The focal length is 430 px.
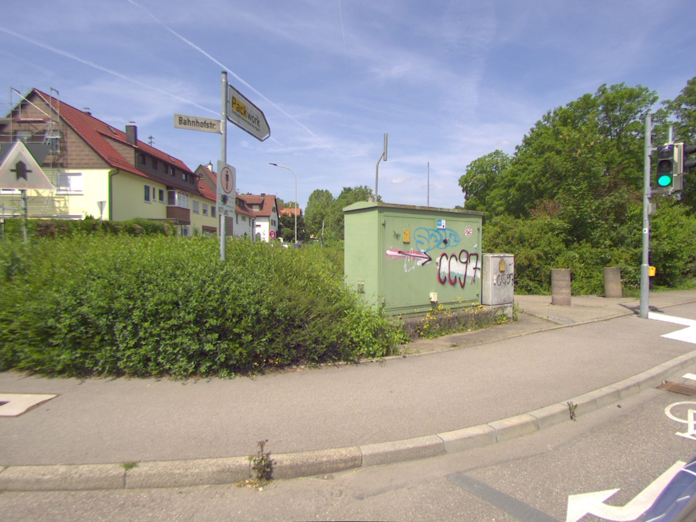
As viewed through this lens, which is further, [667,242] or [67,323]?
[667,242]

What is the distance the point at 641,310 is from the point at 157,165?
35.9 meters

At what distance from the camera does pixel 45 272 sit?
472 centimetres

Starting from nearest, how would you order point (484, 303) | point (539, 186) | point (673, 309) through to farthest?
point (484, 303) < point (673, 309) < point (539, 186)

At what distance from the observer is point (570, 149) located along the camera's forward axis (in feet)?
57.6

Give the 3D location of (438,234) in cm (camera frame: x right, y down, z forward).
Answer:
(159, -45, 761)

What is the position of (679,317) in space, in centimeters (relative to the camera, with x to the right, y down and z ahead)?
(721, 119, 940)

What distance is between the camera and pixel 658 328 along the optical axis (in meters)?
8.19

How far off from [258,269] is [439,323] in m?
3.59

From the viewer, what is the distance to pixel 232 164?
5.17m

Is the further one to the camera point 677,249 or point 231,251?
point 677,249

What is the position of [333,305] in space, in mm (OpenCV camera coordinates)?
(-181, 538, 5435)

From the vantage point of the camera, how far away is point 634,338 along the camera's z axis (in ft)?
23.0

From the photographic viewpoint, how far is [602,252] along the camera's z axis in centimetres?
1588

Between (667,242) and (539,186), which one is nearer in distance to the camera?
(667,242)

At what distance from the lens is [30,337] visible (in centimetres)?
458

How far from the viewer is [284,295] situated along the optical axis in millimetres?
4977

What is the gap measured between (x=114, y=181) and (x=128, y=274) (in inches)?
1144

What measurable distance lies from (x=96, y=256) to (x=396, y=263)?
4.21 m

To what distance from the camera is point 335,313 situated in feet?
17.6

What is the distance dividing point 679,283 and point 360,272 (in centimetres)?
1606

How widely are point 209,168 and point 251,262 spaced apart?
192ft

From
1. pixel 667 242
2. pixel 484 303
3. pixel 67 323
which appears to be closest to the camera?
pixel 67 323
